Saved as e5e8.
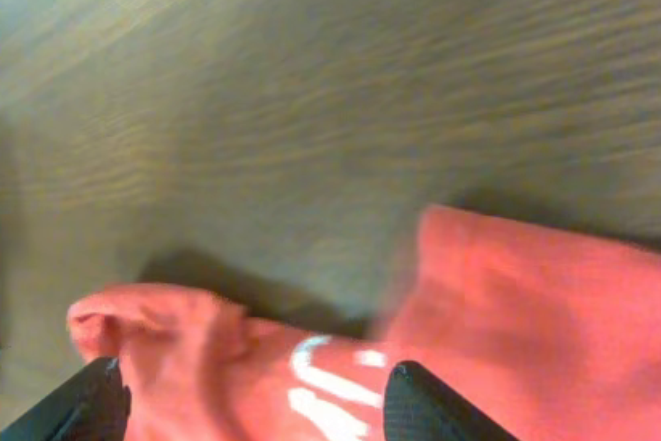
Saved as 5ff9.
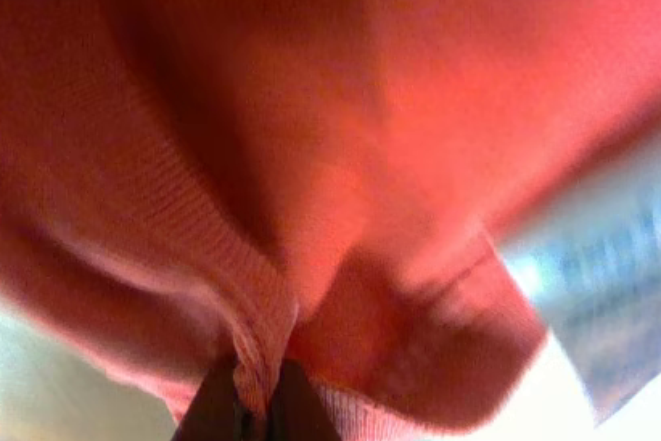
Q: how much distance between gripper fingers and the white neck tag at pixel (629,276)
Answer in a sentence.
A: The white neck tag at pixel (629,276) is 9.3 cm away.
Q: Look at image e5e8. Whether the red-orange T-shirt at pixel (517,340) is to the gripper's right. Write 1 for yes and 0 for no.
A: 1
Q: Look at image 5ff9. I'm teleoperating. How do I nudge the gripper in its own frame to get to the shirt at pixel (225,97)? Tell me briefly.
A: 0.7 cm left, 4.1 cm up and 4.7 cm forward.
